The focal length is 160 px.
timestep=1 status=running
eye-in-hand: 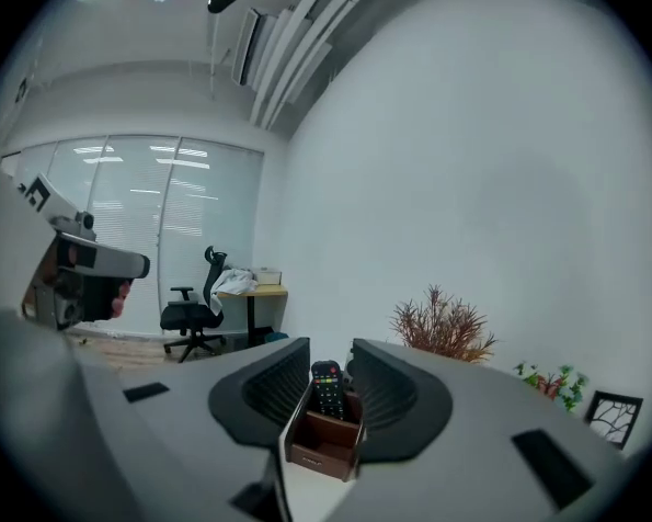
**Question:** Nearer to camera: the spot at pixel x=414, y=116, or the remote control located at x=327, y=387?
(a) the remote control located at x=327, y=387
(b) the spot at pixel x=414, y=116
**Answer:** (a)

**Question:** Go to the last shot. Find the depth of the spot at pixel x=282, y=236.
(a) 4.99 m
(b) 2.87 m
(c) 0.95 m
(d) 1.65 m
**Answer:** (d)

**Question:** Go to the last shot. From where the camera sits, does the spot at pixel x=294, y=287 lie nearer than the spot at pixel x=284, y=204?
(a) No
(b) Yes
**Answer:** (b)

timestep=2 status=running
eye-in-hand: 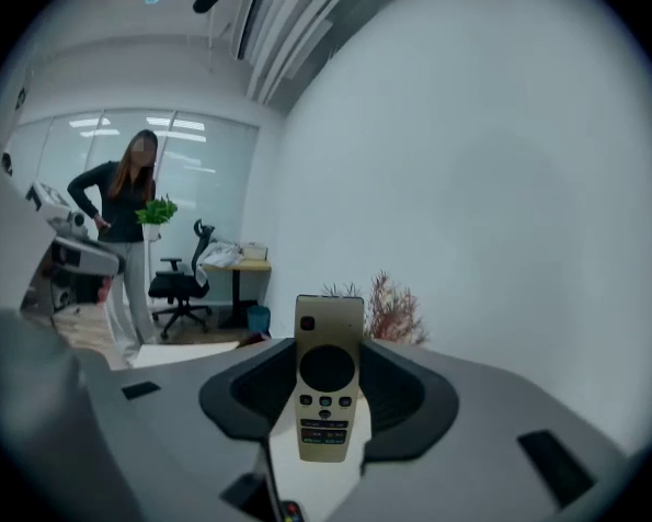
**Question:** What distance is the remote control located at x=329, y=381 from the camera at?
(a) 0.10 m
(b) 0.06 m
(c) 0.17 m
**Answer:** (a)

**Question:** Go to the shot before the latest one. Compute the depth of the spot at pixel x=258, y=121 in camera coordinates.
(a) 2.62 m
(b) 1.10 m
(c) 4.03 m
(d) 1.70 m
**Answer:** (d)

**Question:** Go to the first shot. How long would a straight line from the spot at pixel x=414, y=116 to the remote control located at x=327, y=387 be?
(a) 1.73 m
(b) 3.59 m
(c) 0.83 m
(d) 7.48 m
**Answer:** (c)

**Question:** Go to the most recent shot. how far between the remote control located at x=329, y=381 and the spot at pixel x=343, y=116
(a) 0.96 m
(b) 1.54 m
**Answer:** (a)

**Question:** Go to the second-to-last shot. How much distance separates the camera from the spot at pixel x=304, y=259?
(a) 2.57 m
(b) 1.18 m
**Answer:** (b)

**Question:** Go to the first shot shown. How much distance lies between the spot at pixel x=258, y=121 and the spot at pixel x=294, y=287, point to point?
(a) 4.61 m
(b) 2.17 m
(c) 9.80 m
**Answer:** (b)

